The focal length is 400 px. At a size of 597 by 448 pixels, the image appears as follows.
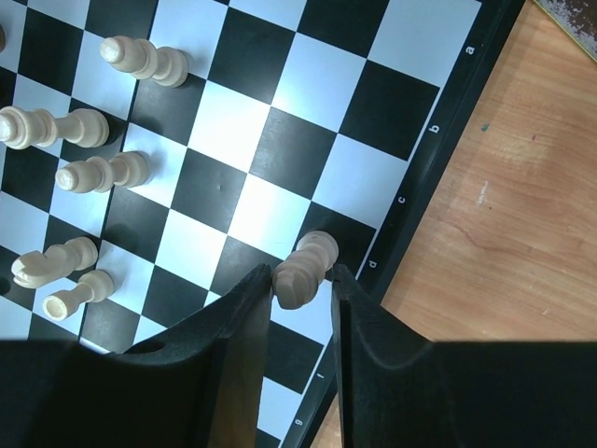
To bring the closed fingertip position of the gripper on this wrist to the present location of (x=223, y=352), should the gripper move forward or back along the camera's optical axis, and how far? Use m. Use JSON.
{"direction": "back", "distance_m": 0.073}

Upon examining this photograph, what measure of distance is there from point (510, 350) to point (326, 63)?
15.2 centimetres

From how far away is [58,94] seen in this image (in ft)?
0.651

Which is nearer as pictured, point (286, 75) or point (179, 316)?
point (286, 75)

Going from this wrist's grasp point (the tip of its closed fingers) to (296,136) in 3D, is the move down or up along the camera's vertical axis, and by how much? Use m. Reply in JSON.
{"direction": "up", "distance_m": 0.056}

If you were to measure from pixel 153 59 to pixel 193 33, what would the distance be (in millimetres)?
29

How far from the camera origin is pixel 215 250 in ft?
0.643

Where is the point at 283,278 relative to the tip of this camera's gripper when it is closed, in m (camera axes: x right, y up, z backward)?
(-0.006, 0.000, 0.013)

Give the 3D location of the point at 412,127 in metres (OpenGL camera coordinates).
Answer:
(0.047, 0.039, -0.161)

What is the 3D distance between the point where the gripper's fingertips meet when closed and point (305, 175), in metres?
0.048

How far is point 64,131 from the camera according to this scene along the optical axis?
17.3cm

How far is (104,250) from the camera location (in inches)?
8.39

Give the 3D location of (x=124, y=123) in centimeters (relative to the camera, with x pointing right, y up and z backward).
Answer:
(-8.2, 4.8, -19.3)

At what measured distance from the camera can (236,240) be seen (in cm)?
19.2

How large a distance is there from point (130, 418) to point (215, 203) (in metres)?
0.148

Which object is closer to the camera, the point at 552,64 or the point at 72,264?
the point at 552,64

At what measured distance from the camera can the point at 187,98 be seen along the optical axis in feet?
0.598

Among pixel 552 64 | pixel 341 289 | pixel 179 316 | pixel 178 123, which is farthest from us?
pixel 179 316

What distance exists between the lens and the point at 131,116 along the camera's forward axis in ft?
0.627

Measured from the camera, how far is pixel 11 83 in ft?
0.669

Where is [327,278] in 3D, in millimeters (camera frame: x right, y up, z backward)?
(14, -25, -184)

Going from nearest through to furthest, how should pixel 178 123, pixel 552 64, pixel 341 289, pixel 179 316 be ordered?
pixel 341 289 → pixel 552 64 → pixel 178 123 → pixel 179 316

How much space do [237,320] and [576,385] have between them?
2.85 inches

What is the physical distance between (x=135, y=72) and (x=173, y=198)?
61mm

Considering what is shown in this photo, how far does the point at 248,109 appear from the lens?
17.6 cm

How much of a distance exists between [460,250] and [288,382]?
10.6 cm

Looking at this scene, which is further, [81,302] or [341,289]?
[81,302]
